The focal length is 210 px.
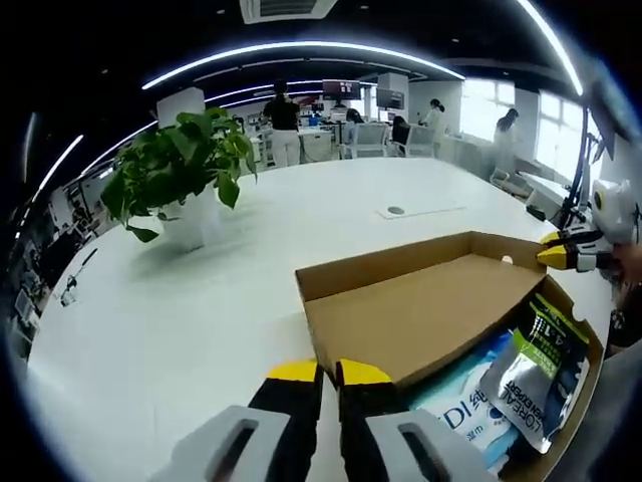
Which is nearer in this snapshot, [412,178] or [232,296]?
[232,296]

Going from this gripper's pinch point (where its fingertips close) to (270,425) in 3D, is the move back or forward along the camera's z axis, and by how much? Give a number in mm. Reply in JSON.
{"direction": "back", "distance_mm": 73}

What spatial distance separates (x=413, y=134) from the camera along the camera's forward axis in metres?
2.336

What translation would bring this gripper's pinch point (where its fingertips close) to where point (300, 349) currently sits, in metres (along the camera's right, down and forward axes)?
(-0.032, 0.050, 0.103)

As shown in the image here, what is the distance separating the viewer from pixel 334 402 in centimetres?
17.8

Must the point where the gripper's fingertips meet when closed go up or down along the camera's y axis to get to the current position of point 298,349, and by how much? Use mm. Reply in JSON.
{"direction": "down", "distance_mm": 51}

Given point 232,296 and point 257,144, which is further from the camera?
point 257,144

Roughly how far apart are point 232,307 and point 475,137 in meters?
5.330

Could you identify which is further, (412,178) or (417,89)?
(417,89)

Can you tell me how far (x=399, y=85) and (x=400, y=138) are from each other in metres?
3.671

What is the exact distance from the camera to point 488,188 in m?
0.685

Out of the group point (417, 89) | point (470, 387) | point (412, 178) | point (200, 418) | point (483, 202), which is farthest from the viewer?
point (417, 89)

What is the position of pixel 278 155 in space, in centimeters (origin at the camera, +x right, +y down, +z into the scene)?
(-67.4, -137.3, 241.5)

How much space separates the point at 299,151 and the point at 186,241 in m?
2.465

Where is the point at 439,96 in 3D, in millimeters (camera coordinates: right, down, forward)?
(2734, -4136, 3545)

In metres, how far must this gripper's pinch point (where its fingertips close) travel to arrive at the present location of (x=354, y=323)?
0.069

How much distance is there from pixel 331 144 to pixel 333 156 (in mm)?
191

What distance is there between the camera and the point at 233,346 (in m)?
0.228

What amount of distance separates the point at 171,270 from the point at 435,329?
464mm

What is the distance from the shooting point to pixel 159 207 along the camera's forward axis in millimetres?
282

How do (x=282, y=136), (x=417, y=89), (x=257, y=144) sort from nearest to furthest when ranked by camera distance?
(x=282, y=136)
(x=257, y=144)
(x=417, y=89)

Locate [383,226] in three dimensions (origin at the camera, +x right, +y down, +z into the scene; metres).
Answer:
(0.111, -0.074, 0.429)

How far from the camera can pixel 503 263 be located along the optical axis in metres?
0.231

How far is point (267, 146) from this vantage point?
2555 mm

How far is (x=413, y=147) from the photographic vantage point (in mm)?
2471

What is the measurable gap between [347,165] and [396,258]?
72.6cm

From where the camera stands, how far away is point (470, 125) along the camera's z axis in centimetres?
326.4
